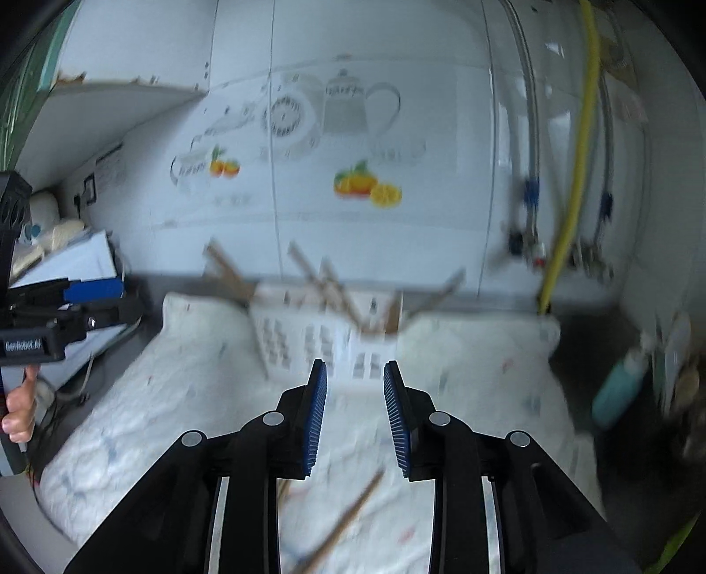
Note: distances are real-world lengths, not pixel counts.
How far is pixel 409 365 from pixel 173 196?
54.5cm

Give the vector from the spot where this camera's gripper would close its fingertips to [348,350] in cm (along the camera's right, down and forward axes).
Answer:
(-0.5, 2.5, 20.0)

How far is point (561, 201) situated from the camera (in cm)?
30.1

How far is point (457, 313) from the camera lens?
15.84 inches

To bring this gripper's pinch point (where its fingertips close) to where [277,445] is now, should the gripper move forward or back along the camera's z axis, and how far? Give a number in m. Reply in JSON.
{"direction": "back", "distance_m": 0.062}

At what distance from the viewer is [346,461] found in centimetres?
27.9

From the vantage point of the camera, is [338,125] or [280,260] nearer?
[338,125]

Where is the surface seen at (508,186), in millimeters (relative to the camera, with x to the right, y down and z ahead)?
(224, -163, 319)

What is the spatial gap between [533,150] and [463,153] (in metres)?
0.101

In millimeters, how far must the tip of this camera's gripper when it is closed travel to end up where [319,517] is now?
208

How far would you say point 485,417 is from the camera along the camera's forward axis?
0.319 meters

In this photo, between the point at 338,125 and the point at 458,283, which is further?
the point at 458,283

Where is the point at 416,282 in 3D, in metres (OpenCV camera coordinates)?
(0.102, -0.029, 0.420)

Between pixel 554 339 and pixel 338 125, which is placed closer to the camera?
pixel 338 125

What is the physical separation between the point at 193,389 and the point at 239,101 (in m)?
0.472

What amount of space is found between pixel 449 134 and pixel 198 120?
1.366 feet

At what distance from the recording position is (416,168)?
33.9cm

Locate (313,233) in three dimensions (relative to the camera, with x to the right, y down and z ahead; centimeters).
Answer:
(-6.1, -10.5, 41.6)

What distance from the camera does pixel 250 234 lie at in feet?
1.430

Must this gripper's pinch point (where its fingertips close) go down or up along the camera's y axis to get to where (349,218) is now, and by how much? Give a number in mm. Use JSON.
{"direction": "up", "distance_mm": 159}

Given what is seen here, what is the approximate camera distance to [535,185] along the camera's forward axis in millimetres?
275

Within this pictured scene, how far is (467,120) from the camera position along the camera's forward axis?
289 millimetres

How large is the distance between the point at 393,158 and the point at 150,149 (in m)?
0.491

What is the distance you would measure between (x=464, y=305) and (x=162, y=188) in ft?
2.002

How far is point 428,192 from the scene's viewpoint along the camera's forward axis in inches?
13.85
